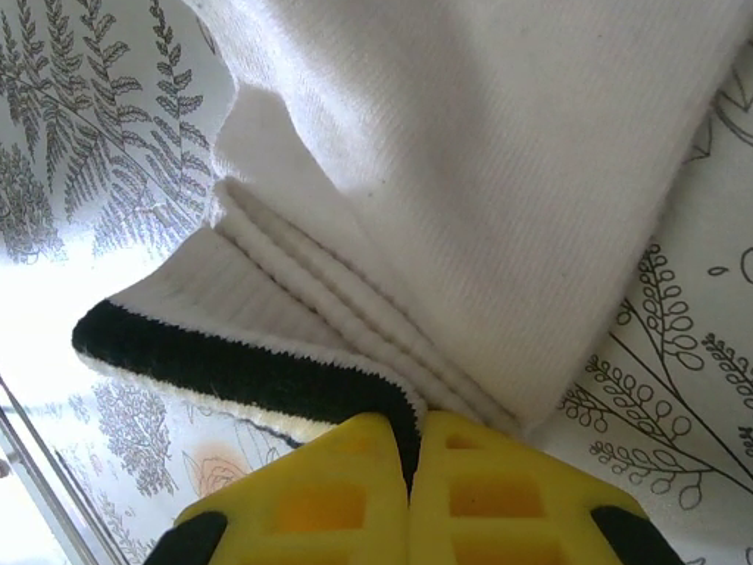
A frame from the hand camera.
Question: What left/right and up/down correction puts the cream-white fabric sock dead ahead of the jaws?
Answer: Right: 0.4 inches, up: 2.3 inches.

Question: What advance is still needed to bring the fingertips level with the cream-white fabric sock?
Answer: 0.5 inches.

